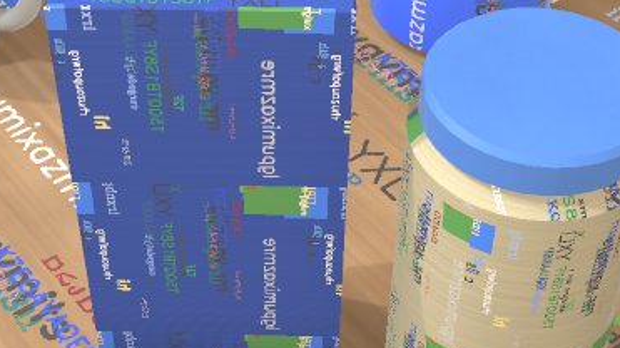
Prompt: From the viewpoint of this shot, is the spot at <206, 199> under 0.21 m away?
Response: no

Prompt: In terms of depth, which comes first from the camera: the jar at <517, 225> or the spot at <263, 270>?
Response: the jar at <517, 225>

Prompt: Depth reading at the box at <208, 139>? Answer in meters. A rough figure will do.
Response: 0.41 m

